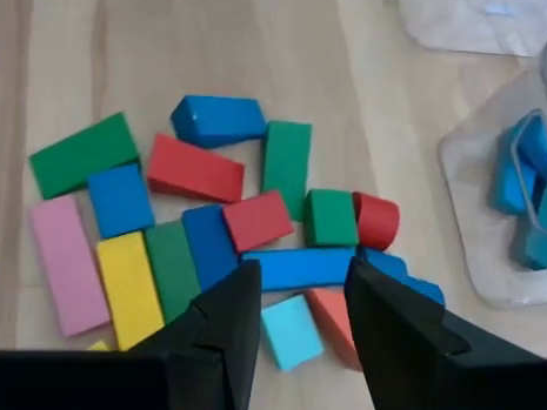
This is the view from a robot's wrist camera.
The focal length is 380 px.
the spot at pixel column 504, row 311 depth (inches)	11
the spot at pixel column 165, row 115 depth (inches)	10
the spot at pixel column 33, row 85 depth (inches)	10
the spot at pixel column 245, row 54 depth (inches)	12
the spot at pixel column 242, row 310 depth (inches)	3
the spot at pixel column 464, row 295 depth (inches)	11
